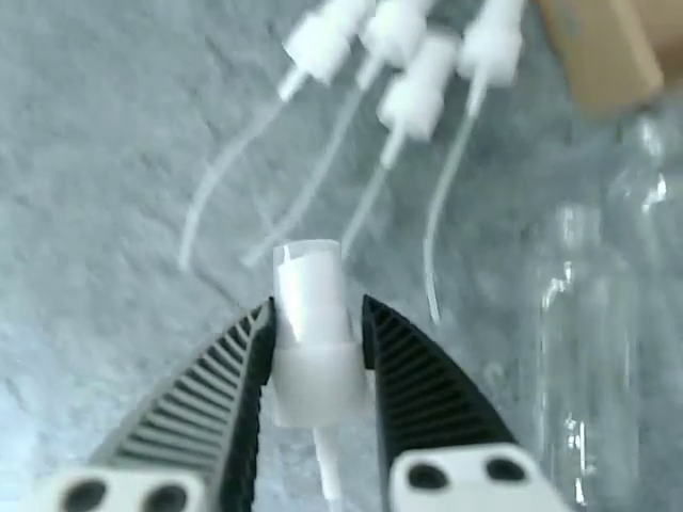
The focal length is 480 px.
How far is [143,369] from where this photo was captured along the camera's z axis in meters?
0.227

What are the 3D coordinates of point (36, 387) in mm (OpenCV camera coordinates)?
(-147, 61, 233)

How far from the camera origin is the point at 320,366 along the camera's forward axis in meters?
0.124

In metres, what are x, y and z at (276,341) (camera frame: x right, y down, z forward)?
(-0.017, 0.022, 0.129)

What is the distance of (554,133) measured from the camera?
0.660ft

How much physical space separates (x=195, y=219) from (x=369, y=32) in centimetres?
11.1

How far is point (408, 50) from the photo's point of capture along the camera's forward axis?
0.199 m

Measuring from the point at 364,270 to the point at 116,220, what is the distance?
117 mm

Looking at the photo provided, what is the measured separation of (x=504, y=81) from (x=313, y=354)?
0.146 meters

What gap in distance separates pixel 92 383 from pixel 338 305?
160 millimetres

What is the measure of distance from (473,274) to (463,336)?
0.028 meters

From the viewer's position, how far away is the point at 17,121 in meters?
0.226

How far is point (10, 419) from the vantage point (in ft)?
0.776

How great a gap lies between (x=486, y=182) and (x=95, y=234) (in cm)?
17.8

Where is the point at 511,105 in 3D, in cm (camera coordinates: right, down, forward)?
(7.1, -6.5, 20.2)

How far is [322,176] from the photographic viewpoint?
0.210 metres

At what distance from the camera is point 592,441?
0.680 ft

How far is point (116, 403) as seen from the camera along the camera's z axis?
0.230 meters
